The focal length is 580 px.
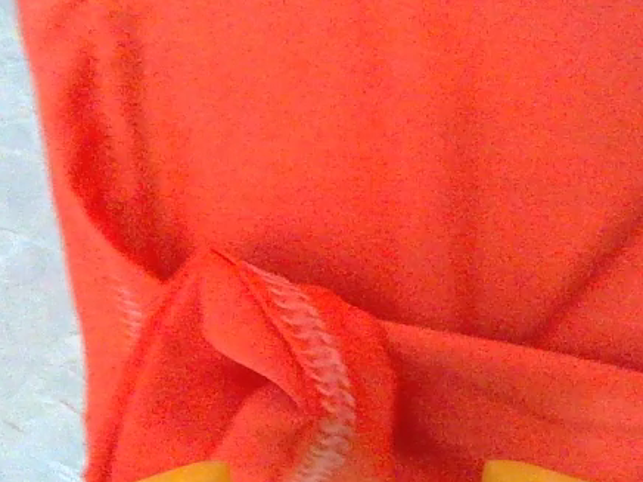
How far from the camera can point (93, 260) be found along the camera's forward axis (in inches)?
5.38

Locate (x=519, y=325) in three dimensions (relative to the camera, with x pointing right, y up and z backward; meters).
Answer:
(0.040, -0.017, -0.113)

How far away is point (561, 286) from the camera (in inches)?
4.30

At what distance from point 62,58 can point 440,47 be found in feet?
0.28

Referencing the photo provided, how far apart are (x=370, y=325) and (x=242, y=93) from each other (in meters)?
0.06

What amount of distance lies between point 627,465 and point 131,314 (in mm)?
105

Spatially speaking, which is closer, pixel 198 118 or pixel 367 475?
pixel 367 475

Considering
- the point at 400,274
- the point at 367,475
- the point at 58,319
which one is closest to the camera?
the point at 367,475

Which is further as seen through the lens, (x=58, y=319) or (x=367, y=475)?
(x=58, y=319)

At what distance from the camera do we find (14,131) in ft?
0.48

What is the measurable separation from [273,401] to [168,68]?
0.07 meters

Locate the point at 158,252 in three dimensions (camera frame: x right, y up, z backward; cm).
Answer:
(-3.8, -0.3, -13.8)

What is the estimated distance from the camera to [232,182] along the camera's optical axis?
0.13m

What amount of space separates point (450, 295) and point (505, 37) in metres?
0.05

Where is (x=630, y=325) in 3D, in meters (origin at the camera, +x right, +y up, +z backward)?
(0.057, -0.016, -0.104)

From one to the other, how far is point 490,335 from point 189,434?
0.06 metres

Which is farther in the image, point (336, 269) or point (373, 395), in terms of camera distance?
point (336, 269)

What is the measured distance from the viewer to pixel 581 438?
0.339ft

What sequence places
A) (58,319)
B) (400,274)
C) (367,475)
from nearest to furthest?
(367,475) < (400,274) < (58,319)

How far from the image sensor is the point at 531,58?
10.4cm

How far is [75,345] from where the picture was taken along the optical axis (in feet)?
0.50

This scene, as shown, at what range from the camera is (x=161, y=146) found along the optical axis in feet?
0.44

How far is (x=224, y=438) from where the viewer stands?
0.11 metres
